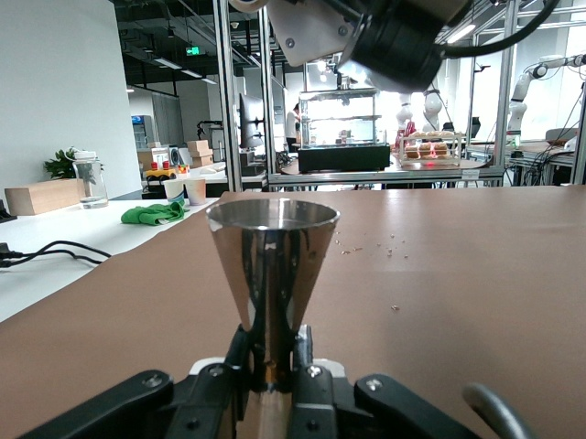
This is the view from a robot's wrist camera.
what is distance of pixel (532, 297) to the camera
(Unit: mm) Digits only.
425
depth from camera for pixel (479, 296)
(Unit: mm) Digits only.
435
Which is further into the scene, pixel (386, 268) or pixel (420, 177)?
pixel (420, 177)
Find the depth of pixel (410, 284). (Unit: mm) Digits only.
480
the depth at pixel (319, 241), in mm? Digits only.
115
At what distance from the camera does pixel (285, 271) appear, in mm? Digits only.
114
